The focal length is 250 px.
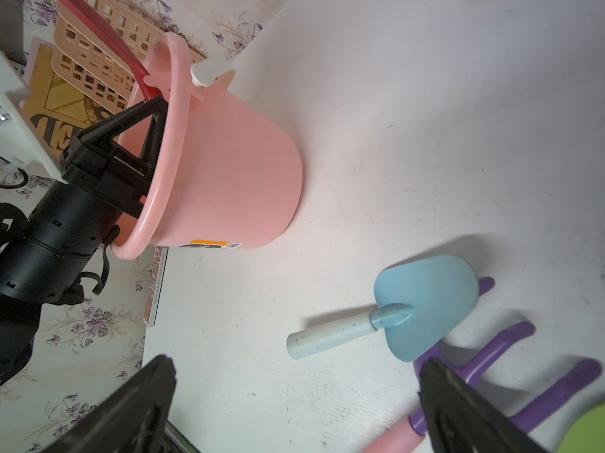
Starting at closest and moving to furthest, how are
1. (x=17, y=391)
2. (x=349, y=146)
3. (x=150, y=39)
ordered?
(x=349, y=146) < (x=150, y=39) < (x=17, y=391)

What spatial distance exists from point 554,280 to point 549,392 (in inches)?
2.50

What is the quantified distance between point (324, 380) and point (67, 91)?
0.713 m

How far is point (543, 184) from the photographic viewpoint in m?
0.183

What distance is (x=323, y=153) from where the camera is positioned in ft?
1.065

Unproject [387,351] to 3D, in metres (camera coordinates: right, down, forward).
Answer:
(0.077, 0.107, 0.239)

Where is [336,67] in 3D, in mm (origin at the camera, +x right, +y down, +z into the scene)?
(44, -193, 331)

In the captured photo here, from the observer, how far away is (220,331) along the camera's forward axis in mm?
427

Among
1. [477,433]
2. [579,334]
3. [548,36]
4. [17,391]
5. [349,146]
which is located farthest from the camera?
[17,391]

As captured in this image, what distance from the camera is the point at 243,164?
0.254m

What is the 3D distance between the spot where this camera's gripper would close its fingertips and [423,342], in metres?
0.147

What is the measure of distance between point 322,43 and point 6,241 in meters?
0.403

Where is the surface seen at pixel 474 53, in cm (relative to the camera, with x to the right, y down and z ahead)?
(14.7, -13.9, 22.4)

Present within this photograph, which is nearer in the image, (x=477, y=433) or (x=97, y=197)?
(x=477, y=433)

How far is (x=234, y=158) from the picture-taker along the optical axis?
0.805 ft

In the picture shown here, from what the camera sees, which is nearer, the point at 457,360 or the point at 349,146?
the point at 457,360

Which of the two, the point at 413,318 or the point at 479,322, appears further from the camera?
the point at 413,318

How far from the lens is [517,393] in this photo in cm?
17.7

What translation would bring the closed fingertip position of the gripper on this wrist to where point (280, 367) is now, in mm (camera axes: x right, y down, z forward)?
(-25, 118, 228)

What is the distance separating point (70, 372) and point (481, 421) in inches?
33.69

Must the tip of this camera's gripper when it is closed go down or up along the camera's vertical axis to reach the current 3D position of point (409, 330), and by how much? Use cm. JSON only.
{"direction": "down", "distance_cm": 3.1}

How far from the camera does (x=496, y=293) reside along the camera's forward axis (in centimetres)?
19.2

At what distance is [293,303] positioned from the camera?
0.324 m

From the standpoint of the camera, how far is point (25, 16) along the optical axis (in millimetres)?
493

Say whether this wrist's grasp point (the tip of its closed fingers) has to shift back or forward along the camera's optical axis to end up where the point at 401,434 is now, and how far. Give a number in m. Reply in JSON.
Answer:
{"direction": "forward", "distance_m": 0.108}

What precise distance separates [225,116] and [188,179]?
0.066m

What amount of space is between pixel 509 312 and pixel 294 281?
0.210m
